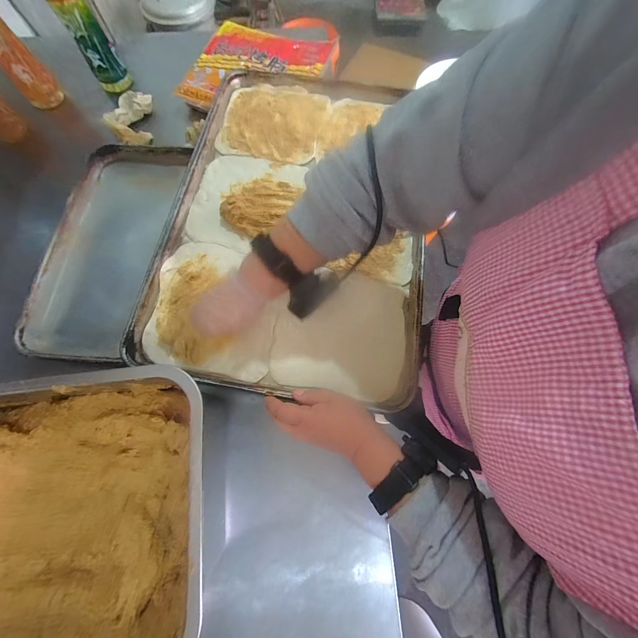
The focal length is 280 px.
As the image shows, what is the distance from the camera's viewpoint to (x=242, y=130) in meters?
0.53

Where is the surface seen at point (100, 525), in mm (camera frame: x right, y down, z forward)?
(-243, 231, 308)

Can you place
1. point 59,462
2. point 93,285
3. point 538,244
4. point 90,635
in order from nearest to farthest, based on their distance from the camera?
point 538,244 < point 90,635 < point 59,462 < point 93,285

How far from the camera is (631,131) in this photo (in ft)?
0.44

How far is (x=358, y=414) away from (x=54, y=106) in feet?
2.93

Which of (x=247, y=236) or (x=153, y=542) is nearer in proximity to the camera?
(x=153, y=542)

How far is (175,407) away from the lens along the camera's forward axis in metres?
0.34

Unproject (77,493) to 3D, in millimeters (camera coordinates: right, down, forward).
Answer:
(-277, 200, 317)

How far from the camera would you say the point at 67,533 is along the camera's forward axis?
30.7 cm

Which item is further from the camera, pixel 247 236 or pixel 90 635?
pixel 247 236

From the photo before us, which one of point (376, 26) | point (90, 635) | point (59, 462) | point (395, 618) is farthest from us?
point (376, 26)

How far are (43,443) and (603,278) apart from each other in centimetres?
52.0

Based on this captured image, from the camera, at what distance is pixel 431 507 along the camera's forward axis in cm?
26.3

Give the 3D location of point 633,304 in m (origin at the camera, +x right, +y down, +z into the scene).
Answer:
(0.166, -0.008, 0.146)

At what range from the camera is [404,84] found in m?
1.76

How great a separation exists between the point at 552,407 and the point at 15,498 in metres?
0.51

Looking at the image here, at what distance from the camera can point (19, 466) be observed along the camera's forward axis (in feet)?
1.00

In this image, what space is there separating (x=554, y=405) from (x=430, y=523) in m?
0.17

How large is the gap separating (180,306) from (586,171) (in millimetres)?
444

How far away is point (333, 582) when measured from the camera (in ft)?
1.19

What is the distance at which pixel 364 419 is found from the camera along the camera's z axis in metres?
0.33

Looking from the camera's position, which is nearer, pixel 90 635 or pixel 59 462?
pixel 90 635

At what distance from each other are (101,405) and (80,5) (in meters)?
0.72
